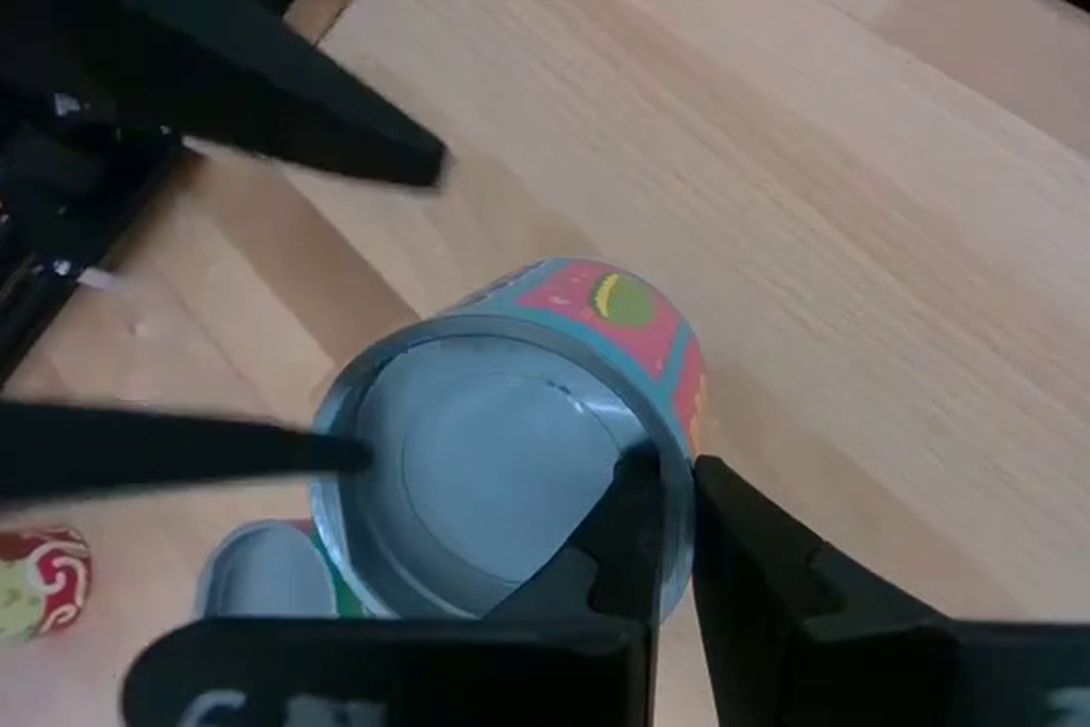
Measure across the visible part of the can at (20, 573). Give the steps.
True size ≈ 5.8 cm
Edge pixels: (17, 528), (25, 637)
Apparent size = sqrt((25 - 17)^2 + (637 - 528)^2) = 109 px
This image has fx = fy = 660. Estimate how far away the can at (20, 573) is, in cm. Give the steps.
Distance = focal length * true size / apparent size = 660 * 5.8 / 109 = 35.1 cm
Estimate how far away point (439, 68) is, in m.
0.298
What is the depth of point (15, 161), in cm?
34.9
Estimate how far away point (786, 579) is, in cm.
6.5
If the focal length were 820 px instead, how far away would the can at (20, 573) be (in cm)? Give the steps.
Distance = focal length * true size / apparent size = 820 * 5.8 / 109 = 43.6 cm
